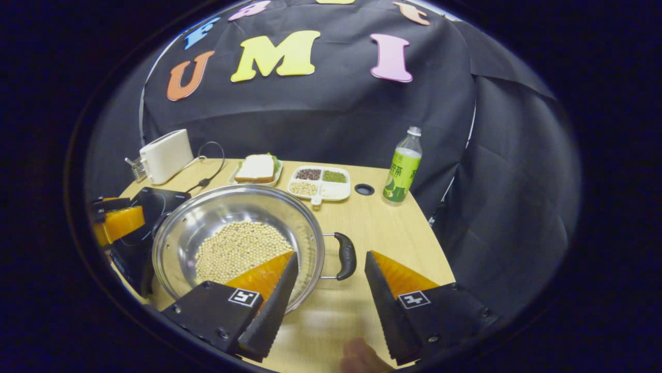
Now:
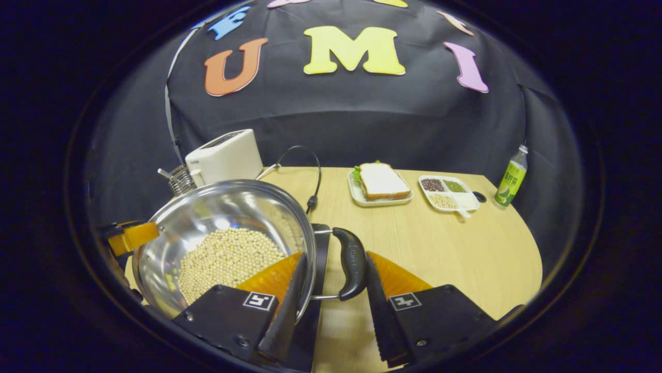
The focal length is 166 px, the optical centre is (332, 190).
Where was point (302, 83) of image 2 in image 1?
[229, 89]
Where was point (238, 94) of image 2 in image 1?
[186, 99]
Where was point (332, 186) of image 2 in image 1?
[225, 173]
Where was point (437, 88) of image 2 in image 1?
[342, 82]
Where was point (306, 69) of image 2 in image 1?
[232, 78]
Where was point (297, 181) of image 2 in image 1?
[208, 169]
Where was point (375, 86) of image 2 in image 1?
[284, 87]
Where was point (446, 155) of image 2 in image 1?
[356, 149]
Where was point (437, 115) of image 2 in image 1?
[345, 109]
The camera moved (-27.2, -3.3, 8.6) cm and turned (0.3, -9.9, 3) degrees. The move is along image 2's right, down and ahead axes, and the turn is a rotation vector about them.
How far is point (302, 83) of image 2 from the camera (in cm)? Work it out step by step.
In image 1: (229, 89)
Lens distortion: too large to triangulate
Depth by eye ≈ 46.7 cm
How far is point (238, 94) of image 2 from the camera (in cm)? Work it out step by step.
In image 1: (186, 99)
Lens distortion: too large to triangulate
Depth by eye ≈ 45.7 cm
